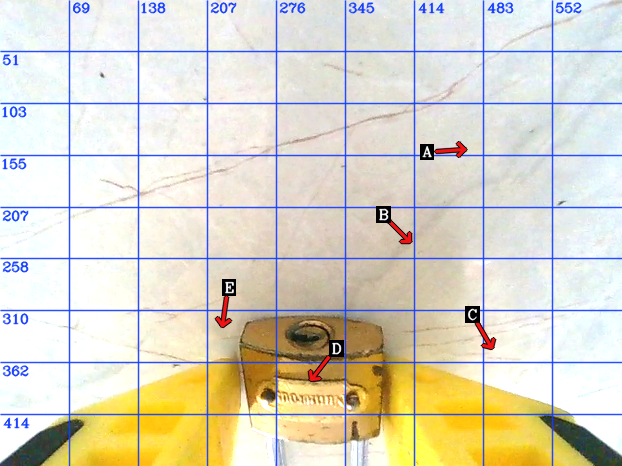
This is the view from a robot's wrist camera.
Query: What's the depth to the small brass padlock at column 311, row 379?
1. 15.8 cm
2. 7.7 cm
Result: 2.
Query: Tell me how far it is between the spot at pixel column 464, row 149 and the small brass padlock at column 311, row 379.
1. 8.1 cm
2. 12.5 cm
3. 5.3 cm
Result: 3.
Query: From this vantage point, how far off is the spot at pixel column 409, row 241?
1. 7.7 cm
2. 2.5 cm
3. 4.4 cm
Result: 1.
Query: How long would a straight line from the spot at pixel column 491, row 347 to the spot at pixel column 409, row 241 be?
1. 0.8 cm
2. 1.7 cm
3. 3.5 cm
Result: 3.
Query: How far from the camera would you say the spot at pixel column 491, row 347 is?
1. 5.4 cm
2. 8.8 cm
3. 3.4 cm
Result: 2.
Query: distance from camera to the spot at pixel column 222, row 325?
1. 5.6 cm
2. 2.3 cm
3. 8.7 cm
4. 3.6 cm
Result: 3.
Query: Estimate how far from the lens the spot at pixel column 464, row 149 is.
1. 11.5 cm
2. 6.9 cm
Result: 2.
